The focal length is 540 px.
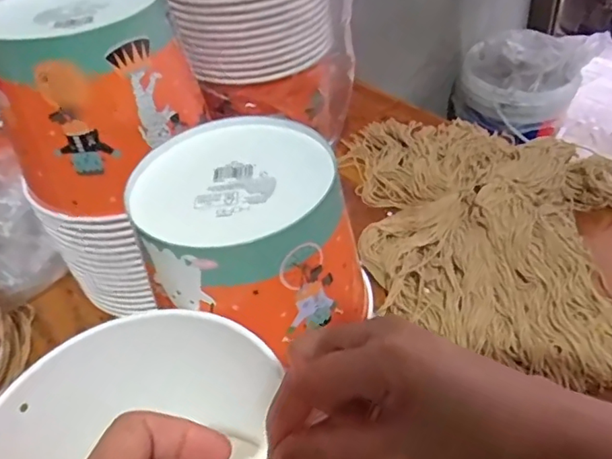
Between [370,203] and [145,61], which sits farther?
[370,203]

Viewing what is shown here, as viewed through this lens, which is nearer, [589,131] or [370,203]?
[370,203]

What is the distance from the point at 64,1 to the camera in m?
0.41

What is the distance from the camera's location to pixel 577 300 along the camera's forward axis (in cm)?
42.9

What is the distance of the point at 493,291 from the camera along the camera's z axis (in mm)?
445

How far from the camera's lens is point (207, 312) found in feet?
1.07

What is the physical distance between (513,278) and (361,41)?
1601 mm

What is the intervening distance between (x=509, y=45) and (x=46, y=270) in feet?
3.72

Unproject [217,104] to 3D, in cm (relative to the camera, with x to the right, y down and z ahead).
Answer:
(-9.0, -12.8, 55.5)

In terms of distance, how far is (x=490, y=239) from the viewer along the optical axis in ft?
1.53

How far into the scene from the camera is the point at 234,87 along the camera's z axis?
1.768ft

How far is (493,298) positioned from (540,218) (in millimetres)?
92

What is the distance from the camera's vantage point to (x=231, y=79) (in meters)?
0.54

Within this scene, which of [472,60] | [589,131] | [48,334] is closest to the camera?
[48,334]

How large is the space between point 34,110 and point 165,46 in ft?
0.32

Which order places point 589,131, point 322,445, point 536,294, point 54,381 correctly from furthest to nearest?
point 589,131
point 536,294
point 54,381
point 322,445

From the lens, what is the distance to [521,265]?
1.464 feet

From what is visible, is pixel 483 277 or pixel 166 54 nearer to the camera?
pixel 166 54

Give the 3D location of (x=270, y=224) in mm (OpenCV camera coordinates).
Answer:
(-20, -3, 313)

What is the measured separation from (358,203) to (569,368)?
26.9 centimetres

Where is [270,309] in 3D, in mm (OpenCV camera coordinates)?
(-21, 48, 324)

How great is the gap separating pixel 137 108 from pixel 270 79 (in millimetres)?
189

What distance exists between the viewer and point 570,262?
445mm
